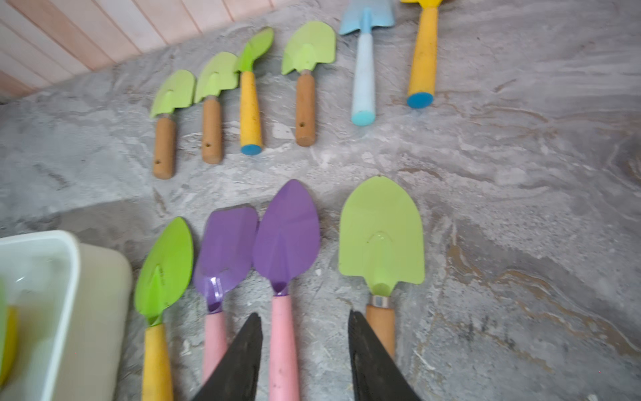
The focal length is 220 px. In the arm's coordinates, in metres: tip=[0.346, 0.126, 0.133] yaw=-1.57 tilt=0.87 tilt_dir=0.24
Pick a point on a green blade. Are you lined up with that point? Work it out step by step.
Green blade: pixel (381, 254)
Where the gripper would land if it went straight down: (345, 308)
Error right in the picture: about 0.036 m
Error up in the picture: about 0.041 m
Picture right, in the arm's axes = (cos(yaw), sin(yaw)) = (cos(-1.57), sin(-1.57)) = (0.001, -1.000)
Picture up, in the arm's axes = (-sin(yaw), cos(yaw)) = (1.000, 0.001)
Move = error right * picture right + error up * picture up = 0.036 * (0.001, -1.000) + 0.041 * (1.000, 0.001) = (0.041, -0.036) m
Target = tip + move = (0.346, 0.126) + (0.041, -0.036) = (0.387, 0.090) m
Distance to move = sqrt(0.041^2 + (-0.036)^2) = 0.055 m
Lined up (within 0.02 m)? 0.055 >= 0.02, so no
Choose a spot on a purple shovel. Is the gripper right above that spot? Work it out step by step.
Purple shovel: pixel (288, 237)
Where the gripper would land if it went straight down: (345, 308)
Error right in the picture: about -0.048 m
Error up in the picture: about 0.058 m
Picture right, in the arm's axes = (cos(yaw), sin(yaw)) = (cos(-1.57), sin(-1.57)) = (0.001, -1.000)
Picture up, in the arm's axes = (-sin(yaw), cos(yaw)) = (1.000, 0.001)
Move = error right * picture right + error up * picture up = -0.048 * (0.001, -1.000) + 0.058 * (1.000, 0.001) = (0.058, 0.048) m
Target = tip + move = (0.346, 0.126) + (0.058, 0.048) = (0.404, 0.174) m
Distance to move = sqrt(0.058^2 + 0.048^2) = 0.075 m
Lined up (within 0.02 m)? 0.075 >= 0.02, so no
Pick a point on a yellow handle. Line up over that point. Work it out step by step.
Yellow handle: pixel (157, 371)
Where the gripper would land if it went straight down: (345, 308)
Error right in the picture: about -0.169 m
Error up in the picture: about -0.051 m
Picture right, in the arm's axes = (cos(yaw), sin(yaw)) = (cos(-1.57), sin(-1.57)) = (0.001, -1.000)
Picture up, in the arm's axes = (-sin(yaw), cos(yaw)) = (1.000, 0.001)
Move = error right * picture right + error up * picture up = -0.169 * (0.001, -1.000) + (-0.051) * (1.000, 0.001) = (-0.051, 0.169) m
Target = tip + move = (0.346, 0.126) + (-0.051, 0.169) = (0.295, 0.295) m
Distance to move = sqrt((-0.051)^2 + 0.169^2) = 0.177 m
Already lined up (within 0.02 m)? 0.177 >= 0.02, so no
